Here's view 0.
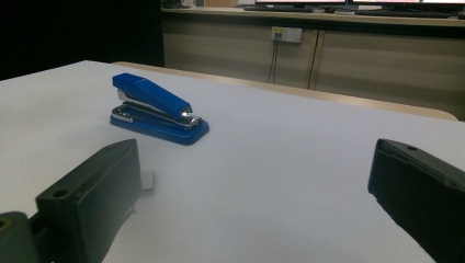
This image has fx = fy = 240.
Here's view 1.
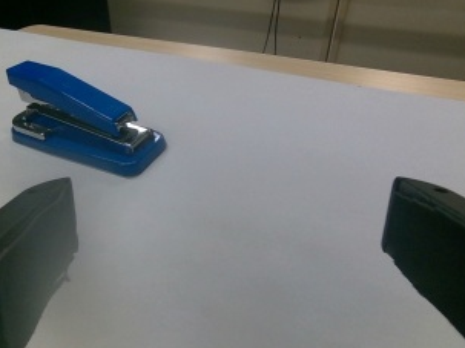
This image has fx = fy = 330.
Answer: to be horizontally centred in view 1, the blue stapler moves right.
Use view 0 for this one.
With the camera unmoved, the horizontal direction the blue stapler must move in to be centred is right.
